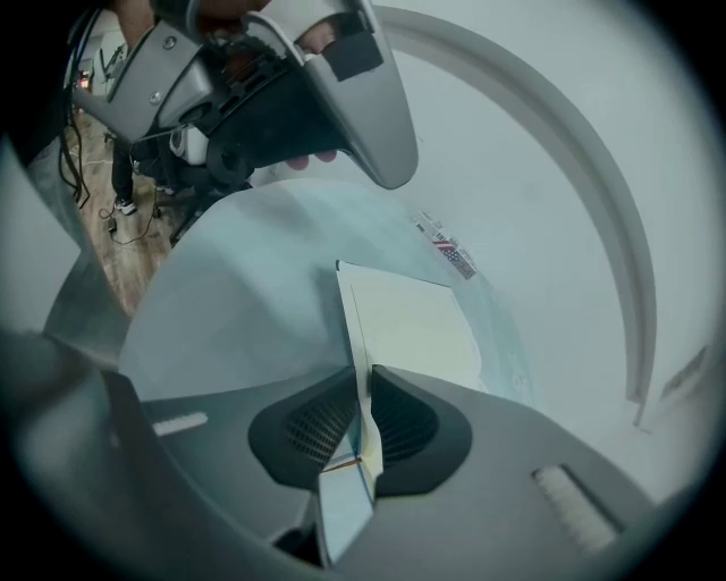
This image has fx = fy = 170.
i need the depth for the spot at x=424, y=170 Roughly 65.7 cm.
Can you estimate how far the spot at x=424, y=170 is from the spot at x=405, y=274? ~64.8 cm
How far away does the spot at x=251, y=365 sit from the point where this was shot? Somewhere near 10.3 cm.
